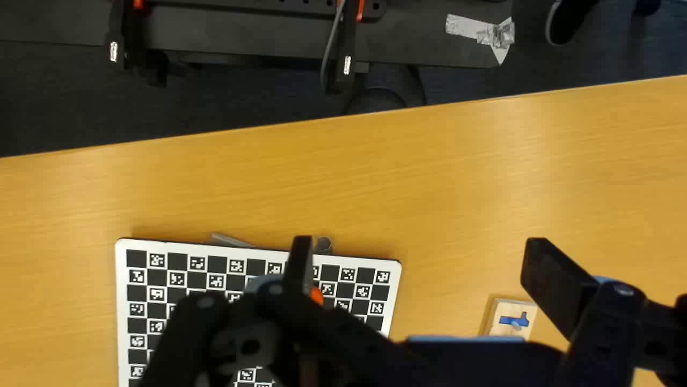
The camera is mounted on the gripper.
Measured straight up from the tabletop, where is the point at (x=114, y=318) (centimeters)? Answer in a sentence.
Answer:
Measured up from the tabletop, the point at (x=114, y=318) is at 0.0 centimetres.
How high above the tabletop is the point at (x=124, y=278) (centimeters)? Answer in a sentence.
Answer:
Measured up from the tabletop, the point at (x=124, y=278) is at 1.5 centimetres.
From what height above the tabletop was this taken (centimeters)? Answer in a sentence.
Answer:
The lens's height over the tabletop is 41.7 centimetres.
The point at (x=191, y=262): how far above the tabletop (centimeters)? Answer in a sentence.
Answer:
The point at (x=191, y=262) is 1.7 centimetres above the tabletop.
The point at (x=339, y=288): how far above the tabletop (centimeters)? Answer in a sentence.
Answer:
Measured up from the tabletop, the point at (x=339, y=288) is at 1.5 centimetres.
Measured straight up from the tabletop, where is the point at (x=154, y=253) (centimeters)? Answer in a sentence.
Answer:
Relative to the tabletop, the height of the point at (x=154, y=253) is 1.7 centimetres.
